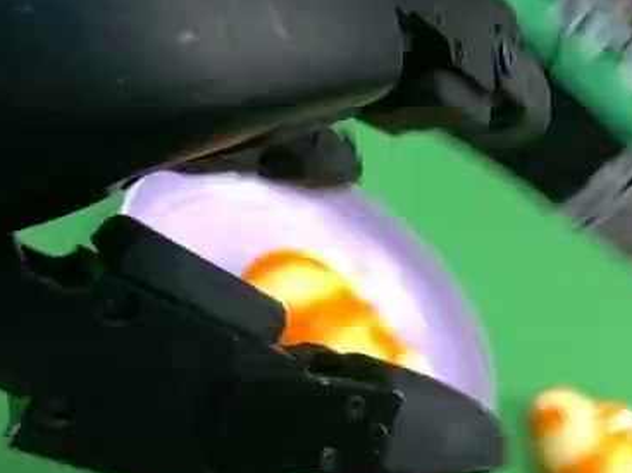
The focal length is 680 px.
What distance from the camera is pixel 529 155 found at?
1.16m

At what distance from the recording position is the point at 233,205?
0.36 meters

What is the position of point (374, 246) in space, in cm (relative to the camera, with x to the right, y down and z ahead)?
(3.5, 0.6, 40.5)

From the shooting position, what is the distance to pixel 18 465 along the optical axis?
0.713 feet

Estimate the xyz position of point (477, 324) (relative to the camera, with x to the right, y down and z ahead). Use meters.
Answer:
(0.105, 0.057, 0.430)

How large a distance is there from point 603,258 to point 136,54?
0.68 meters

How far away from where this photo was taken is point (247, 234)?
1.169 ft

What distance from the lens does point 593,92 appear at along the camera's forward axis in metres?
1.08

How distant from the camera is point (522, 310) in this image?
48.0 cm

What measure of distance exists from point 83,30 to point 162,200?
26.7 cm

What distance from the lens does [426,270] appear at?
1.318 ft

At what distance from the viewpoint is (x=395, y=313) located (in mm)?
377

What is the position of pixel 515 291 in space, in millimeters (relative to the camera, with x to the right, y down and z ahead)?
(150, 42, 496)

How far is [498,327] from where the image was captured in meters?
0.44
